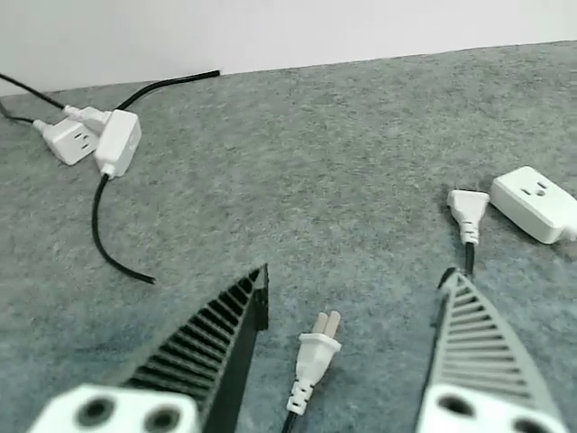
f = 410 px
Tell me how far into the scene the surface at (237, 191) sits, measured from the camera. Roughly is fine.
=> The camera sees the surface at (237, 191) at a depth of 12 inches.
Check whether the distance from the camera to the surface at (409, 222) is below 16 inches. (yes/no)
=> yes
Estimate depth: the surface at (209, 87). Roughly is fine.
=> The camera is separated from the surface at (209, 87) by 16 inches.
